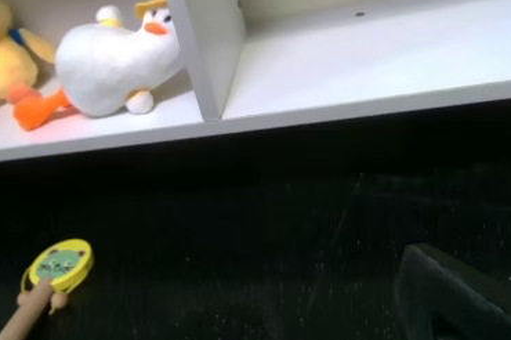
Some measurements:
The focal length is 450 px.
Q: Need to align with the wooden handle at (32, 308): what's my horizontal and vertical correction?
(A) left 11.5 cm and up 19.9 cm (B) left 11.5 cm and down 19.9 cm (C) right 11.5 cm and down 19.9 cm (D) right 11.5 cm and up 19.9 cm
A: (B)
Q: The gripper must shift which way to line up with the white plush duck, left or right?
(A) right (B) left
A: (B)
Q: How far does the arm still need to advance before the fingertips are even with the white plush duck?
(A) 25.0 cm (B) 14.8 cm
A: (A)
